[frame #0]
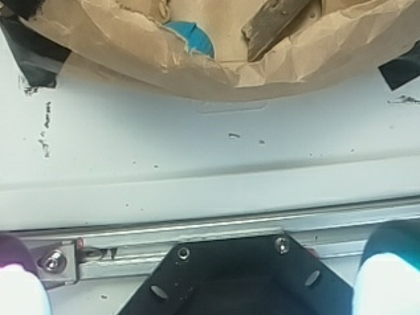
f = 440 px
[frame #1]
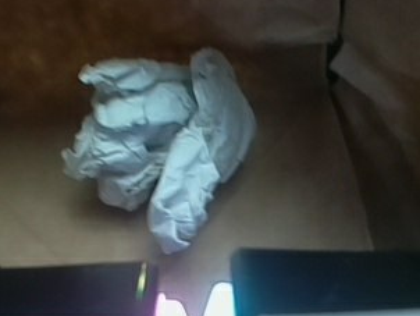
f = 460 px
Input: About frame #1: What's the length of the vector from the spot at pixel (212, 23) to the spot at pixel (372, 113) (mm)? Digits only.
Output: 59
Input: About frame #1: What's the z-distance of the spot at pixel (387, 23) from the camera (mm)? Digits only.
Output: 119
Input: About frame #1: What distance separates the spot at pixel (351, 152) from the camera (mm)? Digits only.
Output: 155
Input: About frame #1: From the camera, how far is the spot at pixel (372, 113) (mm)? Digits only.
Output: 149
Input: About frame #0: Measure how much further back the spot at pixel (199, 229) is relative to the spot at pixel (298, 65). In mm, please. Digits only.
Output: 123
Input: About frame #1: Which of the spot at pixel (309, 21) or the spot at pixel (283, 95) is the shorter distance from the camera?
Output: spot at pixel (309, 21)
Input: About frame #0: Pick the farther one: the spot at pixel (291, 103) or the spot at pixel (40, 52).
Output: spot at pixel (291, 103)
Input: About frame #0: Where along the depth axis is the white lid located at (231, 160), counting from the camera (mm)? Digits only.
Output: 286
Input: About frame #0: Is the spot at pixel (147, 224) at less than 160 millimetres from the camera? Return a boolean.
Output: false
